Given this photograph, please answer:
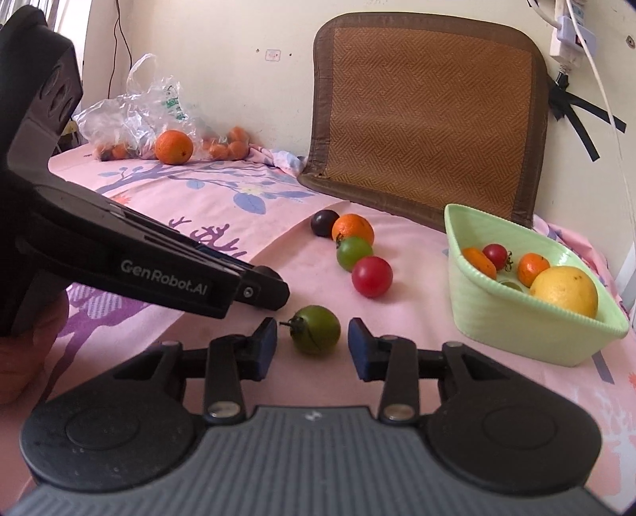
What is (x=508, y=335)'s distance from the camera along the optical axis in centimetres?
16.1

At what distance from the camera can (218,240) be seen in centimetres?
25.4

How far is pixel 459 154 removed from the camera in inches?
15.24

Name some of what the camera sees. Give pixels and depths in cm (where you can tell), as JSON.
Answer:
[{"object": "clear plastic bag", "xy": [135, 115]}, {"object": "loose orange", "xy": [174, 147], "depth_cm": 43.7}, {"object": "light green basket", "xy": [513, 330], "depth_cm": 15.6}, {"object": "yellow fruit", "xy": [565, 290], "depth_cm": 14.6}, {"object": "green tomato", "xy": [316, 330], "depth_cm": 14.1}]

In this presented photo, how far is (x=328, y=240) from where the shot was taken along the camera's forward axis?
28.1 centimetres

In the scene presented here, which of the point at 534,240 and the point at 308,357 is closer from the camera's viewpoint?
the point at 308,357

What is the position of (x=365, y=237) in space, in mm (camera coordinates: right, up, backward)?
(47, 15, -252)

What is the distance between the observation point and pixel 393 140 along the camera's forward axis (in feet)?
1.413

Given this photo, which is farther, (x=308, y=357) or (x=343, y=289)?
(x=343, y=289)

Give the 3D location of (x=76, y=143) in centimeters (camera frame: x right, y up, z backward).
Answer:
(-69.9, 33.3, -63.8)

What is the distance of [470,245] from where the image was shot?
0.285m

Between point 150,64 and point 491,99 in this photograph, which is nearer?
point 491,99

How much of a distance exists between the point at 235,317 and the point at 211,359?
9.6 cm

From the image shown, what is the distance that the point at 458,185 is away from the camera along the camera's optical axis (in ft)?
1.341

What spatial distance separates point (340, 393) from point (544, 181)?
0.457m

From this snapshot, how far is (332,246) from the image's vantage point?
27.1 centimetres

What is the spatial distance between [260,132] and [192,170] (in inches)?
7.13

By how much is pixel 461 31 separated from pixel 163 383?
51.1 centimetres
